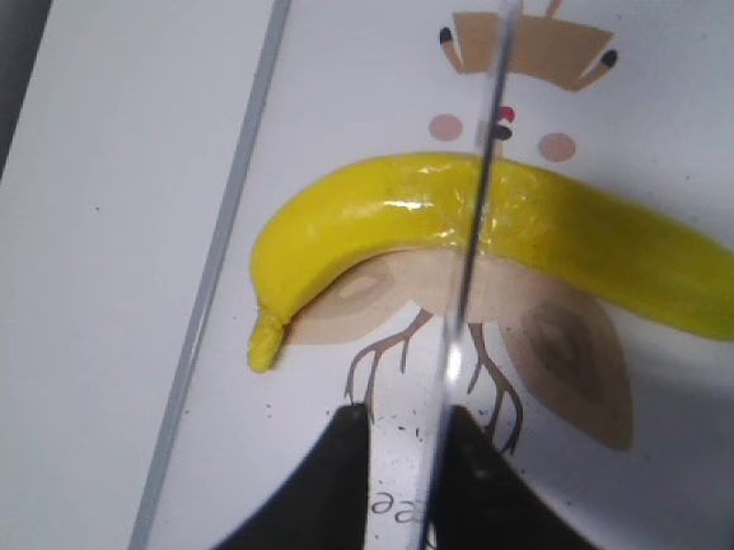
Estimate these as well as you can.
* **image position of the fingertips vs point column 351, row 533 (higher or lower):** Higher
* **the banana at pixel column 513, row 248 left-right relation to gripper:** Right
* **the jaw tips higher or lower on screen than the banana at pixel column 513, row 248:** Lower
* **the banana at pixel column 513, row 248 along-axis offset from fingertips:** 4 in
